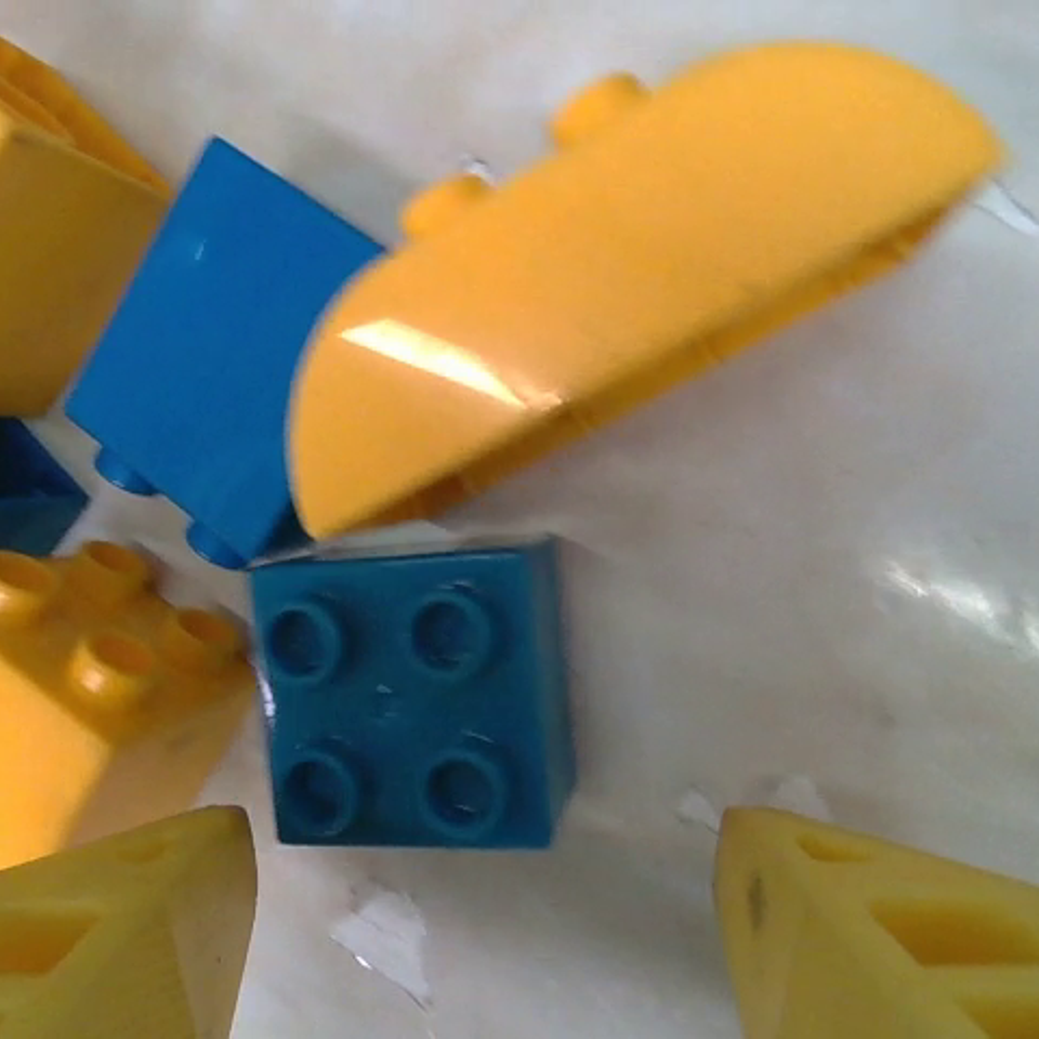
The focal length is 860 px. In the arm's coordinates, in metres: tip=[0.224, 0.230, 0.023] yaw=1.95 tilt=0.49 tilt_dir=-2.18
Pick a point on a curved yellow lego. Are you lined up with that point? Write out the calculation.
Curved yellow lego: at (633, 260)
Where the gripper would land: (486, 850)
Gap right in the picture: about 0.017 m
Gap up in the picture: about 0.059 m
Picture right, in the arm's axes = (cos(yaw), sin(yaw)) = (cos(1.95), sin(1.95)) = (-0.370, 0.929)
Picture up, in the arm's axes = (-sin(yaw), cos(yaw)) = (-0.929, -0.370)
Move = gap right * picture right + gap up * picture up = 0.017 * (-0.370, 0.929) + 0.059 * (-0.929, -0.370) = (-0.061, -0.006) m
Target = tip + move = (0.224, 0.230) + (-0.061, -0.006) = (0.163, 0.224) m
Distance to move = sqrt((-0.061)^2 + (-0.006)^2) = 0.061 m
Lined up (within 0.02 m)? 0.061 >= 0.02, so no
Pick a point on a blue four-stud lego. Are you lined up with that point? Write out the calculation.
Blue four-stud lego: at (416, 693)
Where the gripper would land: (486, 850)
Gap right in the picture: about -0.007 m
Gap up in the picture: about 0.019 m
Picture right, in the arm's axes = (cos(yaw), sin(yaw)) = (cos(1.95), sin(1.95)) = (-0.370, 0.929)
Picture up, in the arm's axes = (-sin(yaw), cos(yaw)) = (-0.929, -0.370)
Move = gap right * picture right + gap up * picture up = -0.007 * (-0.370, 0.929) + 0.019 * (-0.929, -0.370) = (-0.015, -0.014) m
Target = tip + move = (0.224, 0.230) + (-0.015, -0.014) = (0.209, 0.216) m
Distance to move = sqrt((-0.015)^2 + (-0.014)^2) = 0.021 m
Lined up (within 0.02 m)? 0.021 >= 0.02, so no
